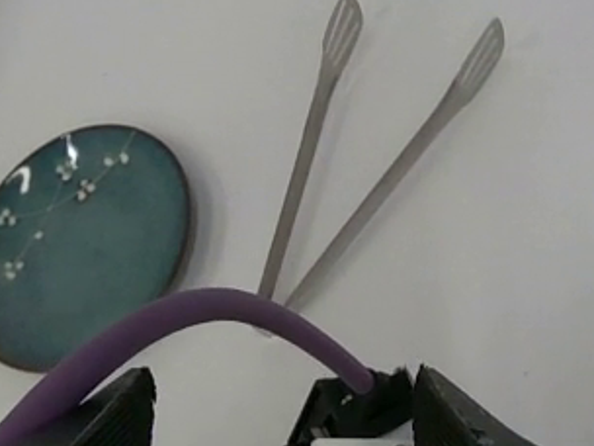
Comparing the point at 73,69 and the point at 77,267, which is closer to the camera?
the point at 77,267

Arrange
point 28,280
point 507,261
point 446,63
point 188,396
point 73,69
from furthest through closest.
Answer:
point 73,69, point 28,280, point 446,63, point 188,396, point 507,261

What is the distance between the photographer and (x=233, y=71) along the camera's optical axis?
64.7cm

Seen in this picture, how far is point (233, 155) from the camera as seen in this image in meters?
0.607

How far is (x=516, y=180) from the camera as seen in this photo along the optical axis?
512mm

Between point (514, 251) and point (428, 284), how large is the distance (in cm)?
5.9

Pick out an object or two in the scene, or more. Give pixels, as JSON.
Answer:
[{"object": "purple cable", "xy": [159, 335]}]

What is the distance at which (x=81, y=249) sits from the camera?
612 millimetres

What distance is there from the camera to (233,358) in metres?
0.530

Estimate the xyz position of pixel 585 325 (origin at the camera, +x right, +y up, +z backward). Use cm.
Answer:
(17.3, -6.2, -45.6)

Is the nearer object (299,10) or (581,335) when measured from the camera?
(581,335)

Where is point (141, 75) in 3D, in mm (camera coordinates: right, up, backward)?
(-137, 129, -683)

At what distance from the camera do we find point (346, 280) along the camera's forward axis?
52.5 centimetres

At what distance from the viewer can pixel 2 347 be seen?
581 millimetres

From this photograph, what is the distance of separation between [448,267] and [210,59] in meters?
0.288

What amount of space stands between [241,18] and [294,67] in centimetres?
8.2

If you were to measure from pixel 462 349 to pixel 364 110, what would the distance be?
0.659ft

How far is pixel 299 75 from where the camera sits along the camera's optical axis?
0.618 metres
